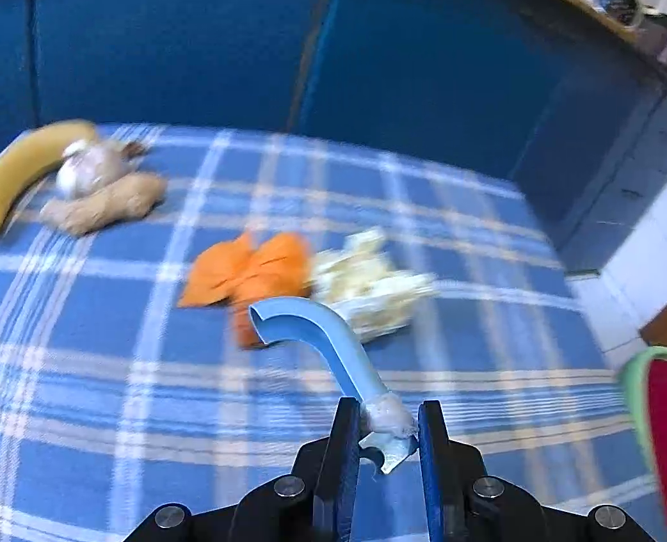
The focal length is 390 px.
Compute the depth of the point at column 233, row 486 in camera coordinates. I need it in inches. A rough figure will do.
About 6 inches.
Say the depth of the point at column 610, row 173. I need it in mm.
About 844 millimetres.
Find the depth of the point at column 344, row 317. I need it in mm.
About 179 millimetres.
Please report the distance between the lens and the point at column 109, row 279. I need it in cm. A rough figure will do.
About 21 centimetres.
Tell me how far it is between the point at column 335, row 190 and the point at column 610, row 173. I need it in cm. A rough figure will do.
About 93 centimetres.
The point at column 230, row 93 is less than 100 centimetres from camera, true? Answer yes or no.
Yes.
